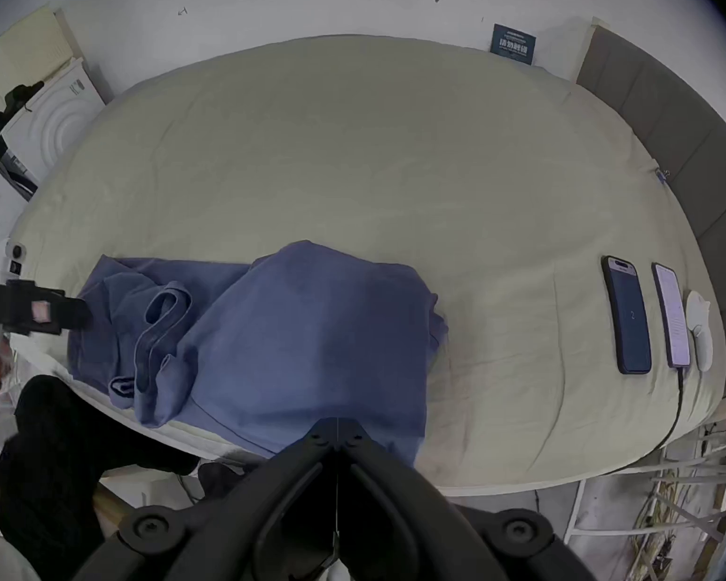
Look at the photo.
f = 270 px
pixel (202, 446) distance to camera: 218 millimeters
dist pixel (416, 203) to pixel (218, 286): 223 millimeters
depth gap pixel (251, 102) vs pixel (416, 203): 117 millimeters
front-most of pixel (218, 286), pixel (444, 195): pixel (218, 286)
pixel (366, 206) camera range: 279 millimeters
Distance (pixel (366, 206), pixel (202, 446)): 315 millimeters
